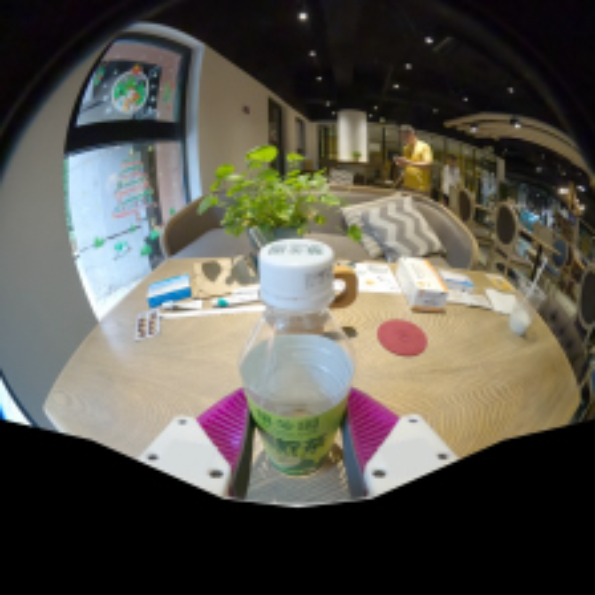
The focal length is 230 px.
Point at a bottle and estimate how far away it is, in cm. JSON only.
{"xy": [296, 365], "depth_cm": 8.9}
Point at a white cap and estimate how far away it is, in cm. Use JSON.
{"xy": [296, 274], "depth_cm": 7.6}
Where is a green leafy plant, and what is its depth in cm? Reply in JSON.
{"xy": [264, 200], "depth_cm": 45.5}
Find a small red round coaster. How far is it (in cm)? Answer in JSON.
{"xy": [402, 338], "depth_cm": 35.5}
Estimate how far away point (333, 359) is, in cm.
9.2
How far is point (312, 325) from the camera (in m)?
0.090
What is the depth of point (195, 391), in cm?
26.8
